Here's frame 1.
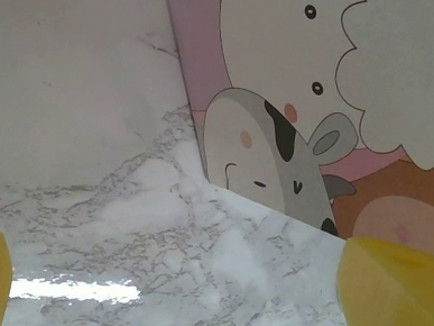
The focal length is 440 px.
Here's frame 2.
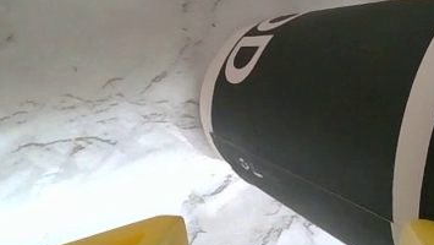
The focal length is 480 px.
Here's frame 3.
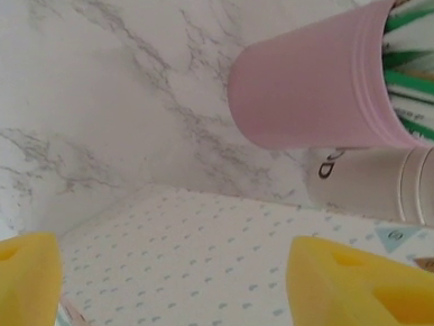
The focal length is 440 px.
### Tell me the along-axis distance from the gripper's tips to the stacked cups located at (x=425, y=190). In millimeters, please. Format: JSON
{"answer_mm": 196}

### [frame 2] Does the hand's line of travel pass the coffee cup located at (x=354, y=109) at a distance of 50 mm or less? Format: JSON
{"answer": true}

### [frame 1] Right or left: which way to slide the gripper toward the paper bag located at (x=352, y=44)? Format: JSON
{"answer": "right"}

